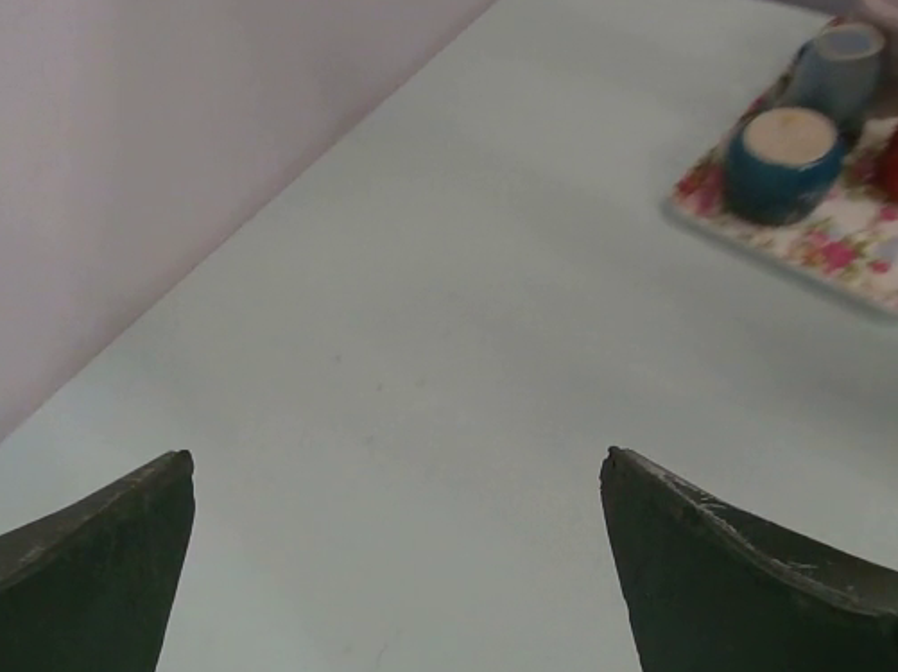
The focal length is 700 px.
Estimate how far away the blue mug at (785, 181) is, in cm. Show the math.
Physical size ~ 9.0 cm
Opposite edges: (785, 108), (785, 224)
Apparent size = 224 - 108 = 116 px
Distance = focal length * physical size / apparent size = 700 * 9.0 / 116 = 54.3 cm
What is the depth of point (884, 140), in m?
0.592
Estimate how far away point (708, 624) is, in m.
0.097
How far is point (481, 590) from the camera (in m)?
0.475
